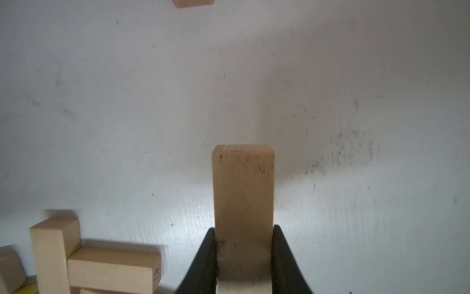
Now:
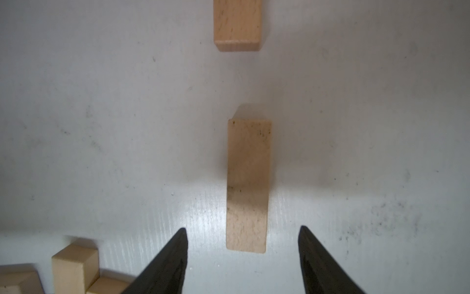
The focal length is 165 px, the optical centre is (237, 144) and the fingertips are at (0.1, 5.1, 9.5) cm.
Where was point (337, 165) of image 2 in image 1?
[294, 102]
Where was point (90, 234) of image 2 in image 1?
[69, 205]
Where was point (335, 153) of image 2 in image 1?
[291, 91]
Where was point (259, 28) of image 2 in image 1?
out of view
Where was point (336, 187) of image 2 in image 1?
[296, 123]
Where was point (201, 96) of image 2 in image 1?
[164, 52]
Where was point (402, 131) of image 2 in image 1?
[346, 65]
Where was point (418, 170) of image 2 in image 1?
[365, 98]
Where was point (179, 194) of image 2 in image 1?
[152, 151]
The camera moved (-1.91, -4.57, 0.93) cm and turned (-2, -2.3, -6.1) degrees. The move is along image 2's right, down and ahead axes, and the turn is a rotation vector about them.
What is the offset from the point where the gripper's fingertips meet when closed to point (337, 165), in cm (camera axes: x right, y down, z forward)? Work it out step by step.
Match in image 1: (294, 102)
Lens distortion: small, but non-square pixels can throw off triangulation
Estimated depth ≈ 12.3 cm
Right of the camera ≈ 7.5 cm
Down from the camera ≈ 1.4 cm
From the fingertips = (right, down, depth) - fingertips = (7.5, 1.4, 12.3) - (0.1, 5.1, 9.5) = (7.4, -3.7, 2.8) cm
Between the fingers? no
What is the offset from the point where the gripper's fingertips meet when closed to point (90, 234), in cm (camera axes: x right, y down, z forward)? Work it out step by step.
Match in image 1: (69, 205)
Lens distortion: small
Corrected for the turn = (69, 205) rotated by (2, 2.3, 6.1) degrees = (79, 179)
Disparity in y = 179 - 234 = -55 px
Pixels from centre = 179 - 144 = 35 px
Depth = (focal length * move down - pixels from centre * move ahead) / disparity = (165 * (-4.57) - 35 * 0.93) / (-55) = (-754.05 - 32.55) / (-55) = -786.6 / (-55) = 14.3 cm
Right of the camera ≈ -12.8 cm
Down from the camera ≈ 7.3 cm
From the fingertips = (right, down, depth) - fingertips = (-12.8, 7.3, 14.3) - (0.1, 5.1, 9.5) = (-12.9, 2.2, 4.8) cm
Between the fingers? no
